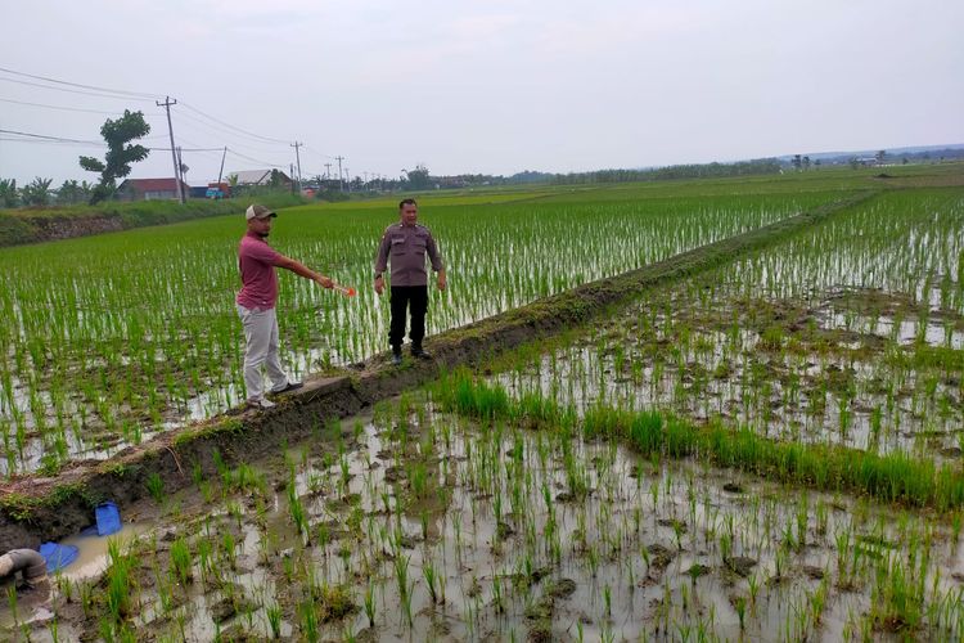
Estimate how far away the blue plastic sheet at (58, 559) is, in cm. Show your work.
Endpoints: (39, 551), (78, 551)
Real span: about 16.8 cm
Apparent span = 78 - 39 = 39 px
Focal length: about 710 px
Depth = focal length * real span / apparent span = 710 * 16.8 / 39 = 305.8 cm
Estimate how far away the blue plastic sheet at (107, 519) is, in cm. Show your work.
Endpoints: (107, 501), (107, 536)
Real span: about 16.0 cm
Apparent span = 536 - 501 = 35 px
Depth = focal length * real span / apparent span = 710 * 16.0 / 35 = 324.6 cm
